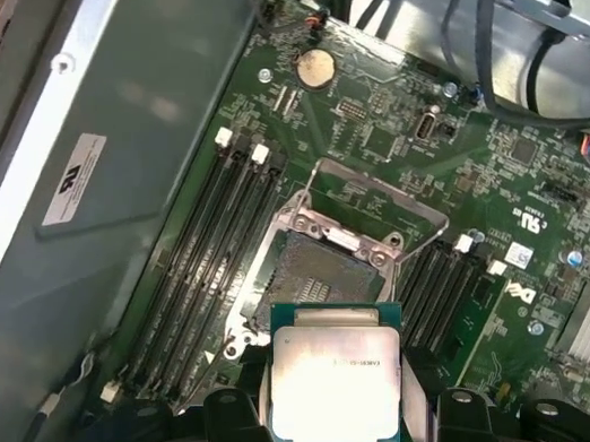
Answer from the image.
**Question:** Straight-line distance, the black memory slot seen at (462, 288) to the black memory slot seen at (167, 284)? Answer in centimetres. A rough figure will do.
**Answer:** 16

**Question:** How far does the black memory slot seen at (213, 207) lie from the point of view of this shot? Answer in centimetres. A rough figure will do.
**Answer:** 24

